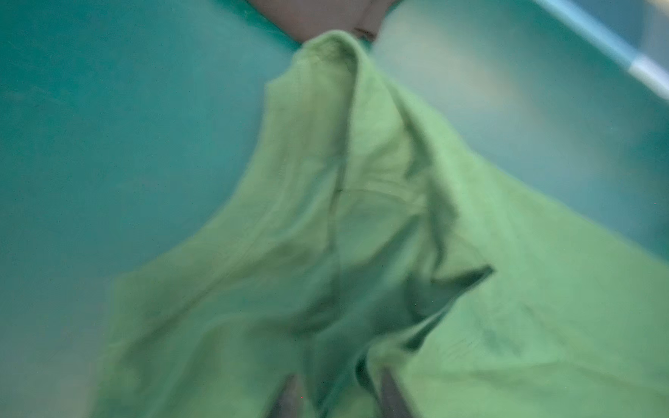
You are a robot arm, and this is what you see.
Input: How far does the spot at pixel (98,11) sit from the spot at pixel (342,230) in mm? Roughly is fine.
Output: 209
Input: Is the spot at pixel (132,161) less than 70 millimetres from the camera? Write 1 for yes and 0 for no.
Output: 0
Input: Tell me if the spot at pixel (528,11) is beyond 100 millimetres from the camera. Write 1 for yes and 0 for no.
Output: 1
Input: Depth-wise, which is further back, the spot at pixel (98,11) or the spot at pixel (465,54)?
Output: spot at pixel (465,54)
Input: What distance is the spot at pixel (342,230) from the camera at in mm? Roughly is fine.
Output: 166
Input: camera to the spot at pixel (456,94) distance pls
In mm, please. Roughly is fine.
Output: 243
